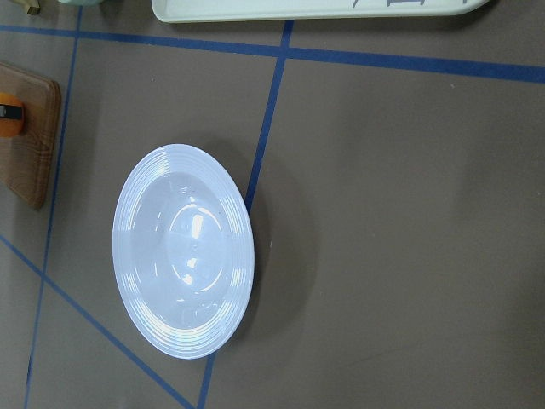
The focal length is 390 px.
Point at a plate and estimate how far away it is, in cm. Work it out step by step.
Location: (182, 240)
Endpoints: (183, 145), (183, 358)
Apparent size = 358 - 145 = 213 px
Real size ≈ 21.7 cm
Distance from the camera = focal length * real size / apparent size = 390 * 21.7 / 213 = 39.7 cm
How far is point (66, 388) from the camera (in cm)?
62.1
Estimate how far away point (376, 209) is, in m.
0.31
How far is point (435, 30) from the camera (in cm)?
28.6
